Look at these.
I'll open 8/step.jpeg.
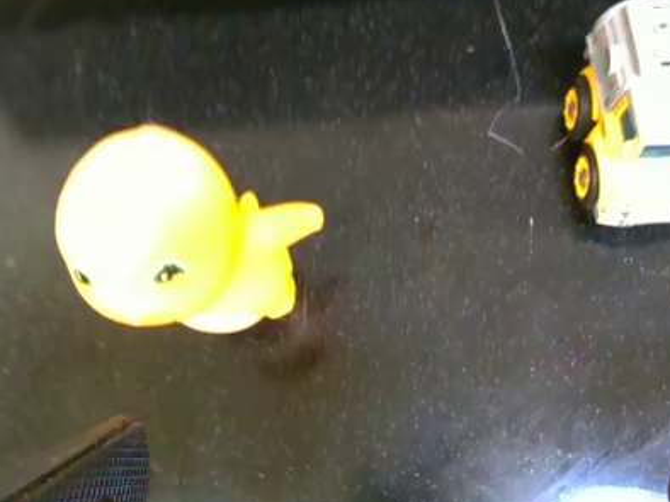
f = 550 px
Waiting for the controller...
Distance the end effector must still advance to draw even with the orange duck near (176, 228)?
approx. 9.8 centimeters
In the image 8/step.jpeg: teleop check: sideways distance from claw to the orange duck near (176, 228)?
left: 7.6 centimeters
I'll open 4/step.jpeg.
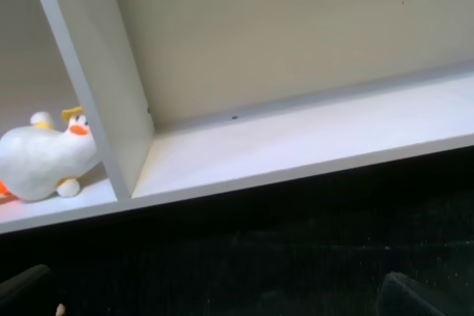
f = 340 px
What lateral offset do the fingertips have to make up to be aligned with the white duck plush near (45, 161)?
left: 17.5 centimeters
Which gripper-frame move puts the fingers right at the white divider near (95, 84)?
left: 10.7 centimeters, up: 0.2 centimeters, forward: 21.1 centimeters
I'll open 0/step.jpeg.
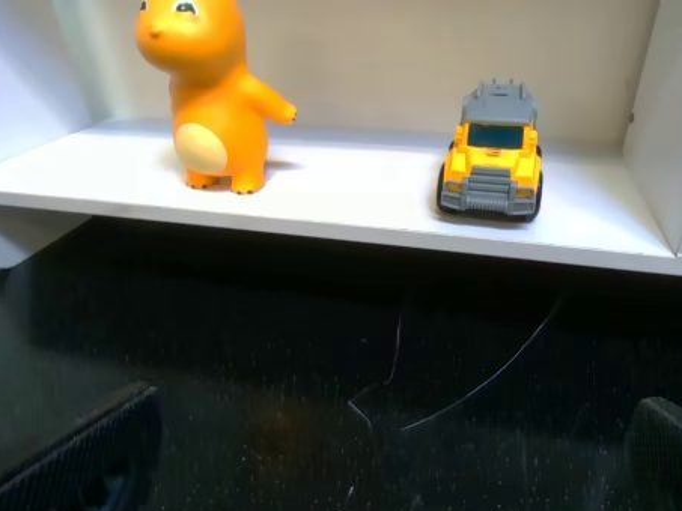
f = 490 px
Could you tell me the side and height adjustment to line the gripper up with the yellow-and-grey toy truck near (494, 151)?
right: 5.9 centimeters, up: 1.0 centimeters
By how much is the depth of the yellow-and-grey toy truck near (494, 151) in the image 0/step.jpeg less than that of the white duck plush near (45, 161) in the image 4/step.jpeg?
4.7 centimeters
